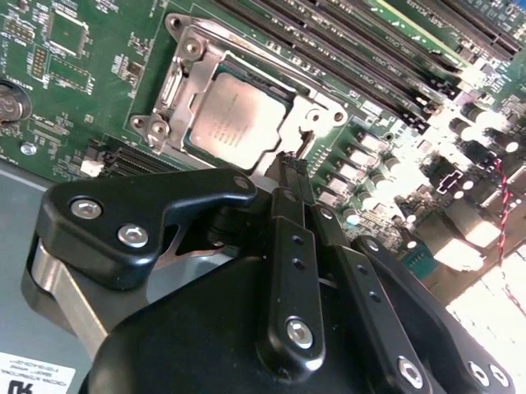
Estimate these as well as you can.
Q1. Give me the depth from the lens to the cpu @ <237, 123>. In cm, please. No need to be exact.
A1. 17 cm

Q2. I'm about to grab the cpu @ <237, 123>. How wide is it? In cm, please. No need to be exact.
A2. 4 cm

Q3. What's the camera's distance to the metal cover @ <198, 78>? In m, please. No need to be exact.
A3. 0.16 m

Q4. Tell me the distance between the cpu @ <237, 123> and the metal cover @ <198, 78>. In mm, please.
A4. 29 mm

